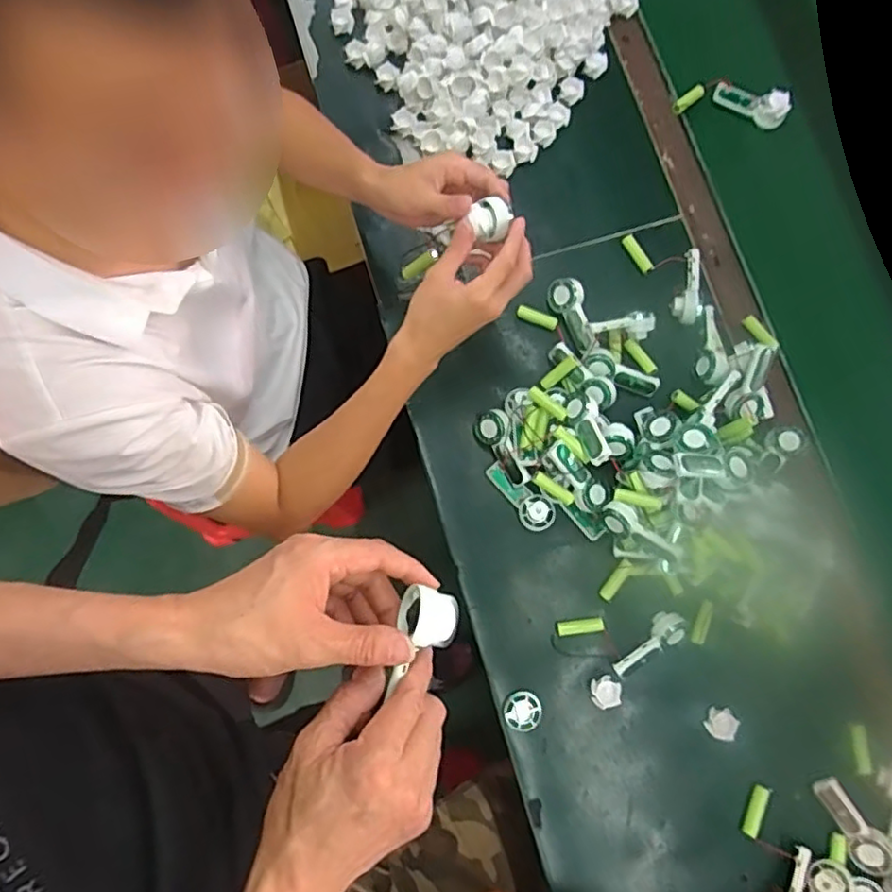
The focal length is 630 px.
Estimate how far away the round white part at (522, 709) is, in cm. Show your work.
Edges: (523, 690), (523, 733)
Physical size ≈ 4.7 cm
Size in pixels = 733 - 690 = 43 px
Depth = focal length * physical size / size in pixels = 630 * 4.7 / 43 = 68.9 cm
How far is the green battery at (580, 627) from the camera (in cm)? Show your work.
Edges: (555, 630), (604, 624)
Physical size ≈ 5.5 cm
Size in pixels = sqrt((604 - 555)^2 + (630 - 624)^2) = 49 px
Depth = focal length * physical size / size in pixels = 630 * 5.5 / 49 = 70.7 cm
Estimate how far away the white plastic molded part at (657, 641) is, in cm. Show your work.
Edges: (677, 613), (620, 678)
Physical size ≈ 9.4 cm
Size in pixels = sqrt((677 - 620)^2 + (678 - 613)^2) = 86 px
Depth = focal length * physical size / size in pixels = 630 * 9.4 / 86 = 68.9 cm
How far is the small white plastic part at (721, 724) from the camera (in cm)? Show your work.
Edges: (702, 723), (740, 723)
Physical size ≈ 4.1 cm
Size in pixels = 740 - 702 = 38 px
Depth = focal length * physical size / size in pixels = 630 * 4.1 / 38 = 68.0 cm
